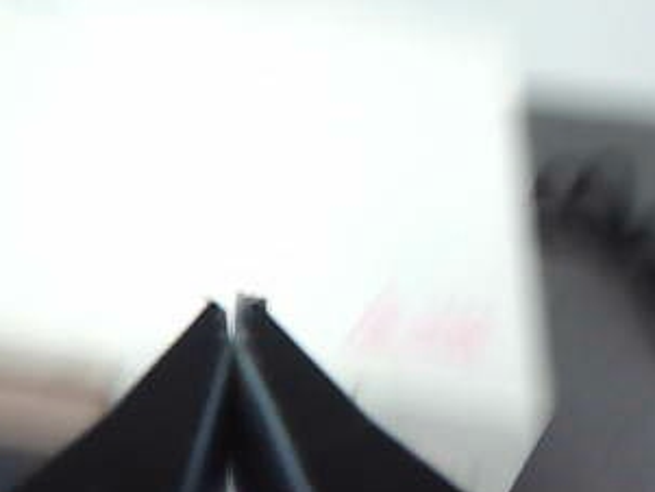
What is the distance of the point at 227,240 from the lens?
33.7 centimetres

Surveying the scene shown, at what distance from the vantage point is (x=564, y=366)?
0.590 metres

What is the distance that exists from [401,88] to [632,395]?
27.3 centimetres

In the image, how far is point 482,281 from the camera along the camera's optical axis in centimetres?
34.6

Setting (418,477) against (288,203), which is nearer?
(418,477)

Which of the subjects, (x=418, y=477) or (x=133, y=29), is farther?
(x=133, y=29)

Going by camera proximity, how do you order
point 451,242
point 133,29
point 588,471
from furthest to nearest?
point 588,471
point 133,29
point 451,242

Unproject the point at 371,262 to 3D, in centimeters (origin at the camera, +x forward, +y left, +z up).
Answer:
(34.3, -1.5, -0.5)

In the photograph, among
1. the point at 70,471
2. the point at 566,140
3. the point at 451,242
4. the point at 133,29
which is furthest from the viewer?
the point at 566,140

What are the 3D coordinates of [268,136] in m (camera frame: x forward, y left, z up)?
(0.372, 0.022, 0.042)

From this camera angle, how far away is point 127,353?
0.306 m

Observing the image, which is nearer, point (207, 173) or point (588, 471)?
point (207, 173)

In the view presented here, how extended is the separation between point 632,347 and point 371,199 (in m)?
0.306

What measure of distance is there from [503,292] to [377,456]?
0.258 m

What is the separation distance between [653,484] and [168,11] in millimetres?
356

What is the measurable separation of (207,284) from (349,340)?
0.049 m

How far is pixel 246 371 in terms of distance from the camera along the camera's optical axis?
0.111 metres

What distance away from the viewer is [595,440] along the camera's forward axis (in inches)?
22.14

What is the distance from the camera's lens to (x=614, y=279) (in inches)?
25.24

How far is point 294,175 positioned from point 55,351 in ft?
0.360

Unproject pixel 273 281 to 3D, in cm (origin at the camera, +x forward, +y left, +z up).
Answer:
(33.0, 1.8, -1.2)

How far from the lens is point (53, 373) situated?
0.304 m

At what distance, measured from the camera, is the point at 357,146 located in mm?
377
